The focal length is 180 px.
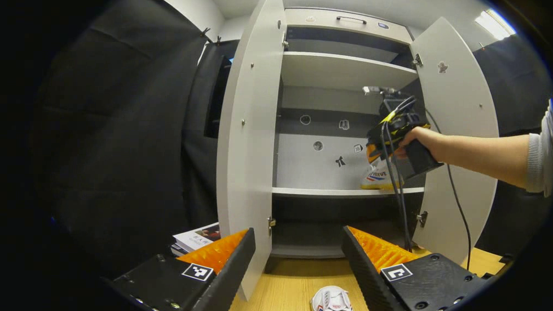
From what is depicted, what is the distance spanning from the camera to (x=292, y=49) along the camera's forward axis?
22.86 inches

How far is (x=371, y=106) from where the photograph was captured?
60.6 centimetres

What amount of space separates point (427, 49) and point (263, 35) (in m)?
0.485

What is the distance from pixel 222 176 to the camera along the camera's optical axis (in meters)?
0.182

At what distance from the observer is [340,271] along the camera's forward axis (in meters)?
0.395

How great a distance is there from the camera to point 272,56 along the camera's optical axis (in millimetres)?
328

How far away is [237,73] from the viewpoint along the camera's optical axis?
18.4 centimetres

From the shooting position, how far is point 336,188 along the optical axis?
0.642 metres

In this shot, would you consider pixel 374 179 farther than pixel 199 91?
No

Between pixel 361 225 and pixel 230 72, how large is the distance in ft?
2.075

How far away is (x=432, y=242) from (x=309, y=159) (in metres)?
0.532

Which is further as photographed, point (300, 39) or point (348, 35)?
point (300, 39)

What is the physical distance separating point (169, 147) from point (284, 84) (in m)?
0.641

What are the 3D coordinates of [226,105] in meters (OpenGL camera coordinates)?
(-0.057, 0.062, -0.183)

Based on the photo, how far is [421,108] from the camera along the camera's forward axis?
383mm

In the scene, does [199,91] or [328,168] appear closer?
[328,168]

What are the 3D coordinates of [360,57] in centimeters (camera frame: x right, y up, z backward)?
(32.6, 46.1, -54.9)
